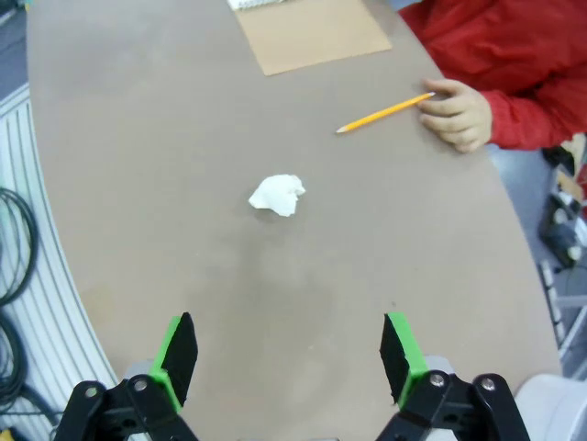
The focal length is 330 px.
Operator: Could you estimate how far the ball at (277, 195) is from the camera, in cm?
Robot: About 36 centimeters
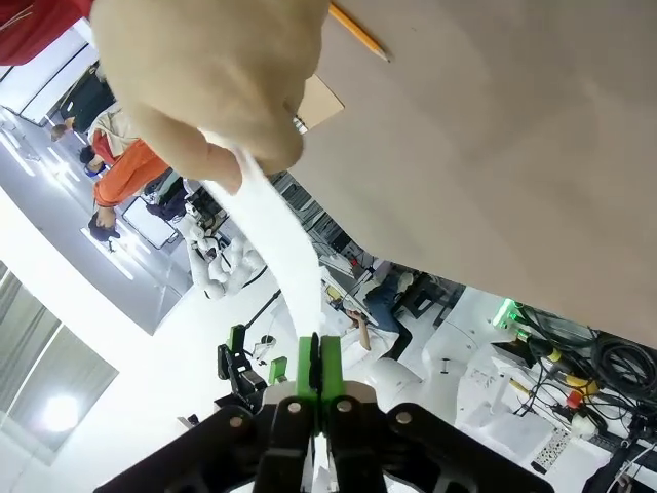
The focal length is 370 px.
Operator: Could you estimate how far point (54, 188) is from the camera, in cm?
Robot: About 420 centimeters
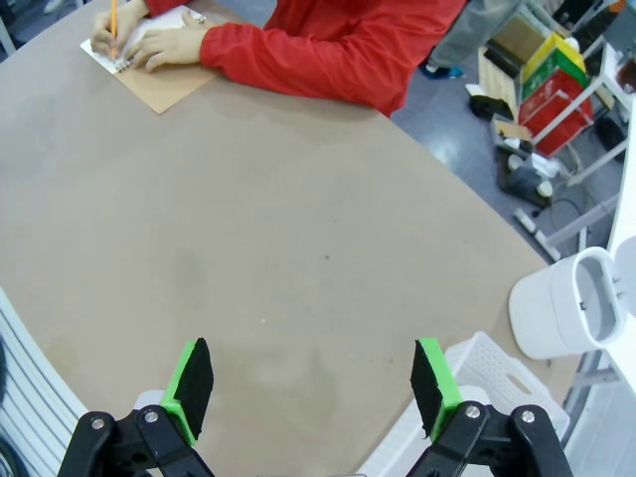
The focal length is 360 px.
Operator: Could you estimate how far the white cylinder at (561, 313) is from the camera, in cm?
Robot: About 37 centimeters
